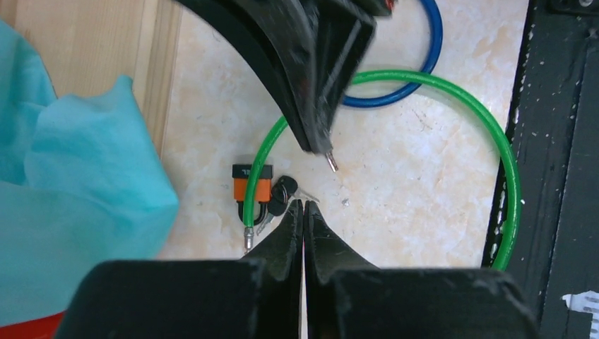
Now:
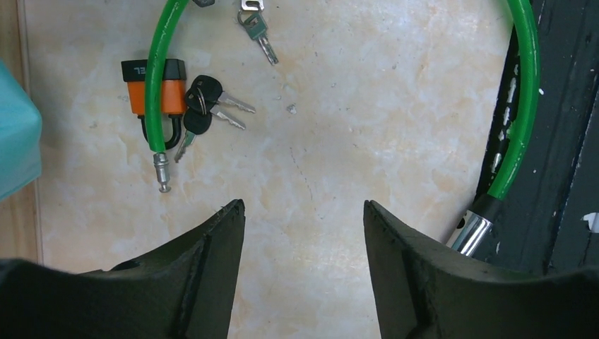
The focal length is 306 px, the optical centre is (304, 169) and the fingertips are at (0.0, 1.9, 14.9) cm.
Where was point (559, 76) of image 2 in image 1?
[534, 192]
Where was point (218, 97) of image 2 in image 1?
[294, 191]
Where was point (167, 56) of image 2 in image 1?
[264, 163]
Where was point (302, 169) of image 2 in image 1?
[350, 246]
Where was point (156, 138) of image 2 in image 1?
[249, 217]
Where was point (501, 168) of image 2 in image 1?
[497, 255]
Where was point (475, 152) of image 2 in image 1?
[478, 241]
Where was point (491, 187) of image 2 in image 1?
[491, 269]
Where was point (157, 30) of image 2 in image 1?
[261, 148]
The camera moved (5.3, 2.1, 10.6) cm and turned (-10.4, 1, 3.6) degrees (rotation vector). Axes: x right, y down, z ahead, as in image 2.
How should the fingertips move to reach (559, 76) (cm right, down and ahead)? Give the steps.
Same point in image 1: (534, 192)
Lens distortion: small
Corrected for the turn = (534, 192) rotated by (10.4, -1, -3.6) degrees = (527, 122)
Shift in y = 122 - 76 = 46 px
Pixels from centre = 122 - 169 = -47 px
Depth = (focal length · move down - pixels from centre · move ahead) / shift = (306 · 2.1 - (-47) · 10.6) / 46 = (642.6 - (-498.2)) / 46 = 1140.8 / 46 = 24.8 cm
Right of the camera ≈ 20.9 cm
Down from the camera ≈ -7.6 cm
Offset = (right, down, depth) - fingertips = (20.9, -7.6, 24.8) - (0.0, 1.9, 14.9) = (20.9, -9.5, 9.9) cm
Between the fingers? no
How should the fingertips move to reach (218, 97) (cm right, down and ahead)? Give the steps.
Same point in image 1: (294, 191)
Lens distortion: small
Corrected for the turn = (294, 191) rotated by (10.4, -1, -3.6) degrees = (288, 136)
Shift in x = 288 - 218 = 70 px
Pixels from centre = 288 - 304 = -16 px
Depth = (focal length · move right - pixels from centre · move ahead) / shift = (306 · 5.3 - (-16) · 10.6) / 70 = (1621.8 - (-169.6)) / 70 = 1791.4 / 70 = 25.6 cm
Right of the camera = (x - centre x) · depth / focal length = (218 - 304) · 25.6 / 306 = -7.2 cm
Down from the camera = (y - centre y) · depth / focal length = (97 - 169) · 25.6 / 306 = -6.0 cm
Offset = (right, down, depth) - fingertips = (-7.2, -6.0, 25.6) - (0.0, 1.9, 14.9) = (-7.2, -7.9, 10.7) cm
Between the fingers? no
